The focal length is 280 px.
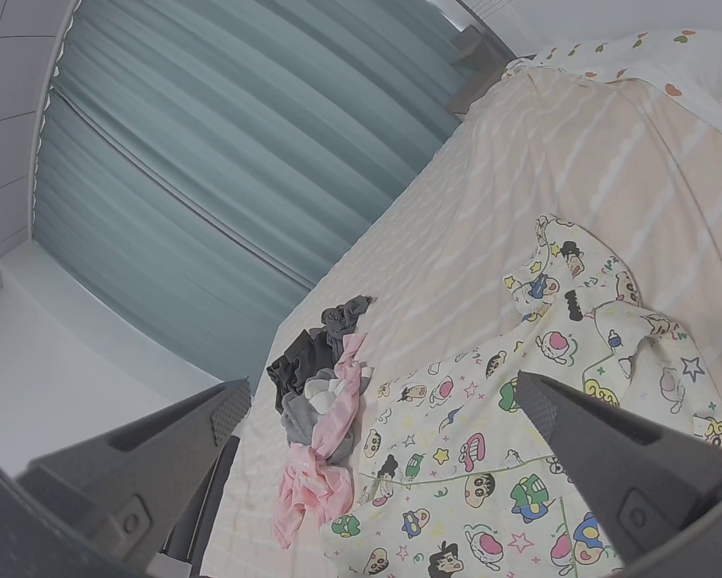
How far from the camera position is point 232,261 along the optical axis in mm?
1819

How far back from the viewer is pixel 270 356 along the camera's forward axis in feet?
5.281

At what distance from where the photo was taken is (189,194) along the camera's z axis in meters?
1.550

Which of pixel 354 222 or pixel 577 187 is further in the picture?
pixel 354 222

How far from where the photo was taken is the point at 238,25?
99.5 centimetres

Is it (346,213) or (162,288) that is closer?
(346,213)

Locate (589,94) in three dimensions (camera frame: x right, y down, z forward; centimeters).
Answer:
(37.8, -30.3, 31.2)

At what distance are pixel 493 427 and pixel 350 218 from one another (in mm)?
1432

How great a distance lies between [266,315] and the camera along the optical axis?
6.866 feet

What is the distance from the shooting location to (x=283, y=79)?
1172 mm

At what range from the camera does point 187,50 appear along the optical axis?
3.459 ft

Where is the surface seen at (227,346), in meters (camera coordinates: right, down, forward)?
(-1.137, 0.515, 2.336)

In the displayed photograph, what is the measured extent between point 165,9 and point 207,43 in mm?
382

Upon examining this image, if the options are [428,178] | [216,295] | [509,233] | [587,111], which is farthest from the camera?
[216,295]

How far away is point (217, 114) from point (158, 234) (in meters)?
0.958

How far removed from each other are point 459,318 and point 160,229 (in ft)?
6.604

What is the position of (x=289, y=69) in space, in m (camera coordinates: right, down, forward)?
(-0.376, -1.072, 1.142)

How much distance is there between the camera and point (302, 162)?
143.1 centimetres

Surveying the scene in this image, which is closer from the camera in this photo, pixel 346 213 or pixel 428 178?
pixel 428 178

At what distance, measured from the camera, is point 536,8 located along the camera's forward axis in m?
0.456

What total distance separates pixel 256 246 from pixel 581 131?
5.740ft

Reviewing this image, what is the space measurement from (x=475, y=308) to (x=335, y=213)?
4.137ft

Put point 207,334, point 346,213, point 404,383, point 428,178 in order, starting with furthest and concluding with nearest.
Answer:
point 207,334 > point 346,213 > point 428,178 > point 404,383
